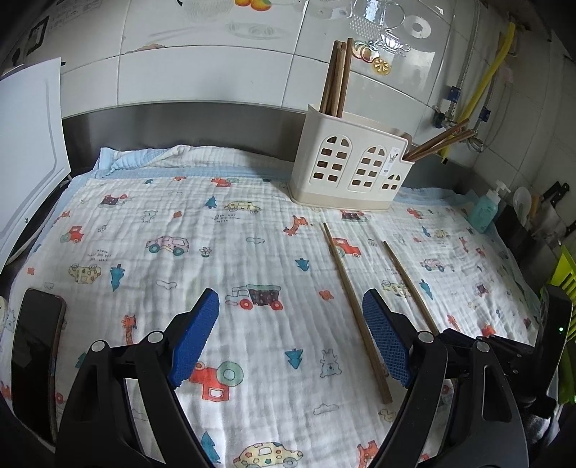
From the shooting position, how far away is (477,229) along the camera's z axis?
1.495 ft

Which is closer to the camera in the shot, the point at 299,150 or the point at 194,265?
the point at 194,265

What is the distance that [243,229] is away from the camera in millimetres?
267

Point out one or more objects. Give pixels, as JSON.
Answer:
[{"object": "white board", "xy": [25, 144]}, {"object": "dark phone", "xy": [36, 353]}, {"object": "green rack", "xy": [565, 274]}]

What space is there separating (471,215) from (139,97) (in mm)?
841

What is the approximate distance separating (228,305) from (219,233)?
0.095 meters

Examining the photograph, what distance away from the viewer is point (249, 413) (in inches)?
4.82

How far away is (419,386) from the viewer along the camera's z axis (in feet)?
0.157

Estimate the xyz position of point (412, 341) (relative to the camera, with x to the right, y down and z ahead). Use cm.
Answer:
(4.9, 4.3, 7.1)

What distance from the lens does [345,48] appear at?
164 millimetres

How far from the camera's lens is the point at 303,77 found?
33.2cm

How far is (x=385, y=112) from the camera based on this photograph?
1.309ft

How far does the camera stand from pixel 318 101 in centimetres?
37.0

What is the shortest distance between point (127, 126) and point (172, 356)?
0.424 meters

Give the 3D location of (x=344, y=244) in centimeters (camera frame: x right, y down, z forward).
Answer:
(7.2, 1.6, 28.8)

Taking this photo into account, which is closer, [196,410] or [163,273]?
[196,410]

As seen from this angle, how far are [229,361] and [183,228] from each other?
165 millimetres

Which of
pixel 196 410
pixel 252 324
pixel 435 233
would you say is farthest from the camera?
pixel 435 233
